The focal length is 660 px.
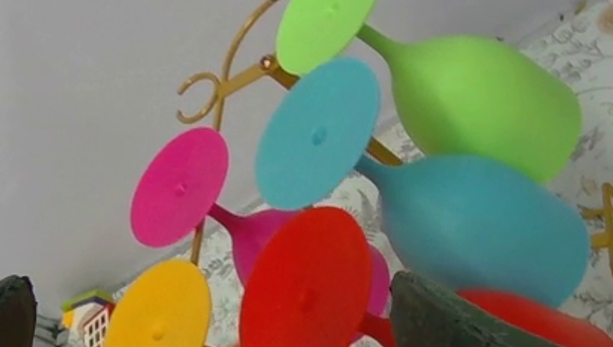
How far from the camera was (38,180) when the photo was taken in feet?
2.60

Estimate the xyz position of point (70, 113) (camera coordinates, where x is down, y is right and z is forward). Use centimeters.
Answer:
(-6.8, -26.9, 71.7)

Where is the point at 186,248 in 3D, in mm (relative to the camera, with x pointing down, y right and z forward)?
(106, -173, 912)

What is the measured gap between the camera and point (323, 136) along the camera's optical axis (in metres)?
0.30

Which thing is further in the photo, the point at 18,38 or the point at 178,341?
the point at 18,38

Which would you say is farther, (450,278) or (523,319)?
(450,278)

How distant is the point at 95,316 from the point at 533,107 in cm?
71.9

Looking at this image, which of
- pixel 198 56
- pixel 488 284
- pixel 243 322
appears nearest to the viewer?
pixel 243 322

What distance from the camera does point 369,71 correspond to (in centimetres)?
28.7

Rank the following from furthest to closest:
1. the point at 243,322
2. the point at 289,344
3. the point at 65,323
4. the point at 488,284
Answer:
1. the point at 65,323
2. the point at 488,284
3. the point at 243,322
4. the point at 289,344

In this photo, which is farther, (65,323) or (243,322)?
(65,323)

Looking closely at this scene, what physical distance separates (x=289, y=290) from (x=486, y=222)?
4.49 inches

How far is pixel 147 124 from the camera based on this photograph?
0.75 metres

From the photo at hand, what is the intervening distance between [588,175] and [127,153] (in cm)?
49.0

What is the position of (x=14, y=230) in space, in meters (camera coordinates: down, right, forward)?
(0.078, -0.406, 0.858)

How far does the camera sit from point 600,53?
0.65 meters

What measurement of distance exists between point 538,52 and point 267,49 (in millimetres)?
269

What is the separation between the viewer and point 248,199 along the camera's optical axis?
0.86 m

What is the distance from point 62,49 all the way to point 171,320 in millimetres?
436

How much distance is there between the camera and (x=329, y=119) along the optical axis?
298 millimetres

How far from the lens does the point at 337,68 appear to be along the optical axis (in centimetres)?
30.6

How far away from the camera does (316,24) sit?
344 mm

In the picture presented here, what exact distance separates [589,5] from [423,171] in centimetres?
43.4
